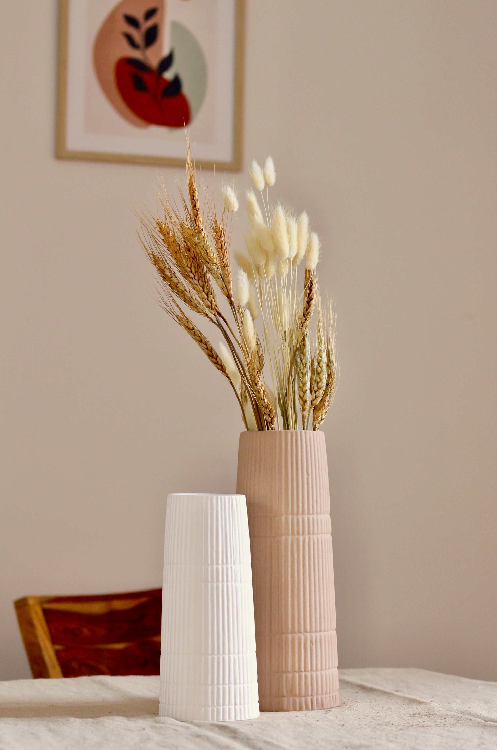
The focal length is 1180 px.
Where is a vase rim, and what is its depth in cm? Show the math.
Position in the image: (205, 494)
Opposite edges: (167, 494), (244, 495)
Apparent size = √((244 - 167)² + (495 - 494)²) = 77 px
Real size ≈ 7.0 cm
Depth = focal length · real size / apparent size = 1180 · 7.0 / 77 = 107.3 cm
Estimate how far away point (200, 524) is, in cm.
106.5
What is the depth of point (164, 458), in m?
1.62
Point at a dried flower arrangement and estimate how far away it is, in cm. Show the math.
Position in the image: (249, 297)
Opposite edges: (188, 144), (317, 427)
Apparent size = √((317 - 188)² + (427 - 144)²) = 311 px
Real size ≈ 30.9 cm
Depth = focal length · real size / apparent size = 1180 · 30.9 / 311 = 117.2 cm
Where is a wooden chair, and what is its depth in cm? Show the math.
Position in the image: (92, 634)
Opposite edges: (22, 634), (160, 632)
Apparent size = √((160 - 22)² + (634 - 632)²) = 138 px
Real size ≈ 17.4 cm
Depth = focal length · real size / apparent size = 1180 · 17.4 / 138 = 148.8 cm
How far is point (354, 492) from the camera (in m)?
1.66
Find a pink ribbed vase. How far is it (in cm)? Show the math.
Position in the image: (291, 567)
Opposite edges: (281, 430), (302, 709)
Apparent size = √((302 - 281)² + (709 - 430)²) = 280 px
Real size ≈ 26.6 cm
Depth = focal length · real size / apparent size = 1180 · 26.6 / 280 = 112.1 cm
